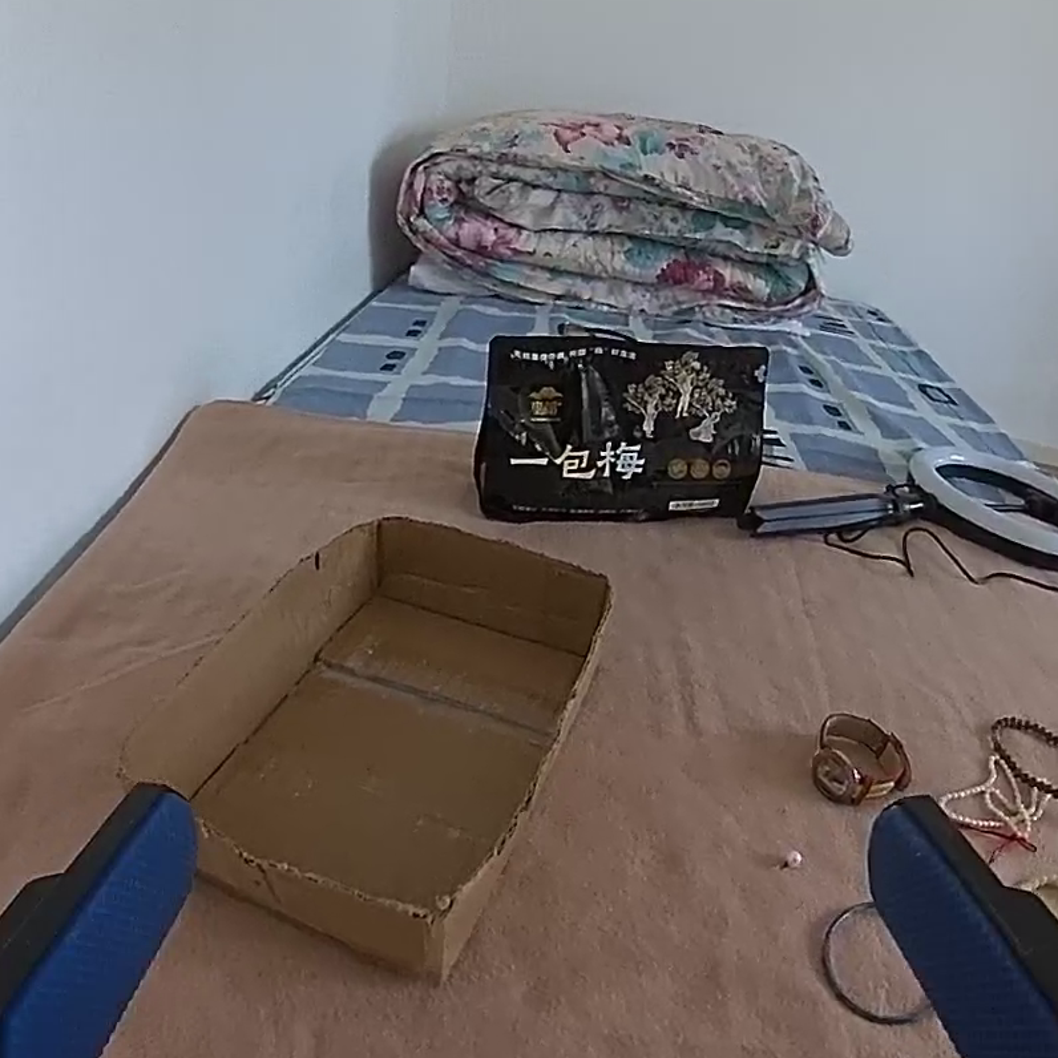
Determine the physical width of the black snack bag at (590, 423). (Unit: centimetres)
Maybe 15 cm.
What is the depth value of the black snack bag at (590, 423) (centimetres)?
That's 64 cm.
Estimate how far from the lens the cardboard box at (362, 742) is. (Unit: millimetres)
Estimated at 432 mm.
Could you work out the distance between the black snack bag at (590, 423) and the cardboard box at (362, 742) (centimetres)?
That's roughly 33 cm.
